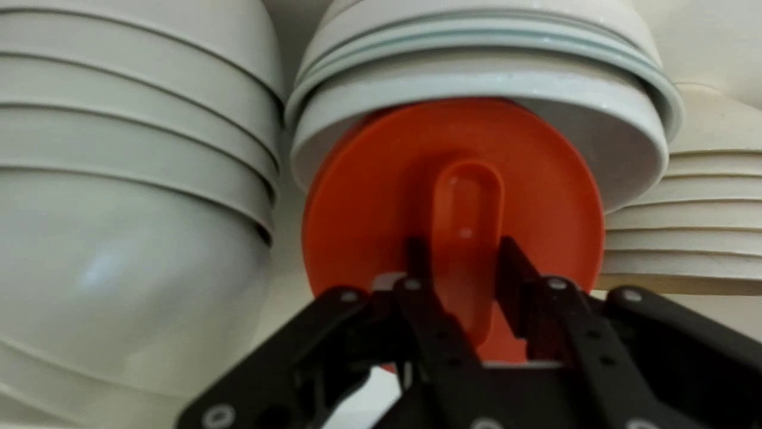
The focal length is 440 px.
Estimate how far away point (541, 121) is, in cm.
15.6
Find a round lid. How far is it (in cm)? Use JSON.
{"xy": [456, 173], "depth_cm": 15.4}
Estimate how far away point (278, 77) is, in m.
0.217
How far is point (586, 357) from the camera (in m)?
0.089
